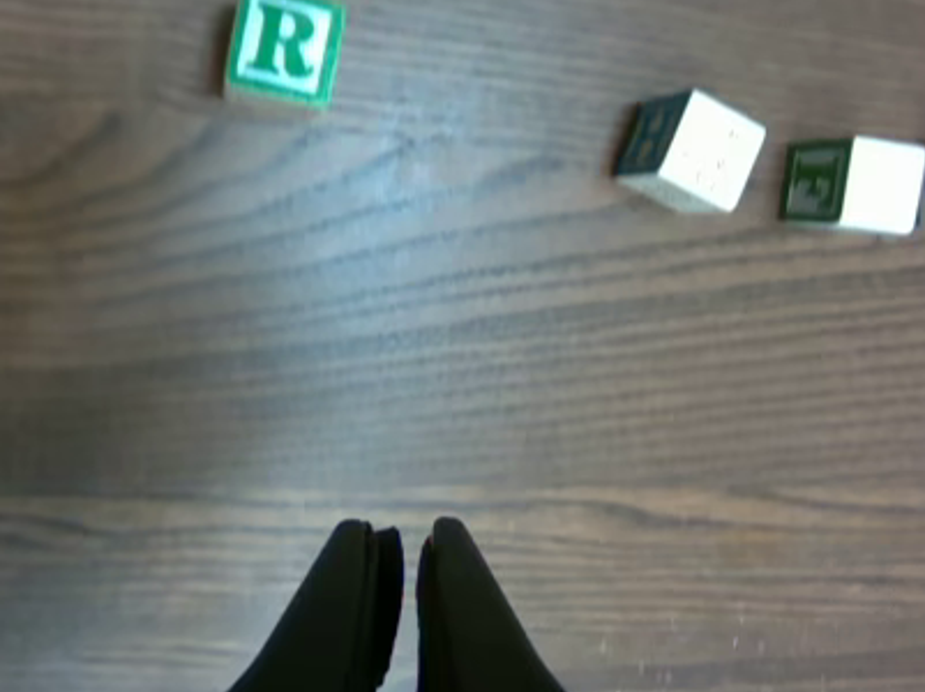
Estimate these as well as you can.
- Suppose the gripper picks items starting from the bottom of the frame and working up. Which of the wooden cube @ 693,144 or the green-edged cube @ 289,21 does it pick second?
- The green-edged cube
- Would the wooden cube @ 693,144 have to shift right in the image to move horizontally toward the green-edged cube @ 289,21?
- No
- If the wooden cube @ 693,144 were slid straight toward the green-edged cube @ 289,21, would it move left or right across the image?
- Left
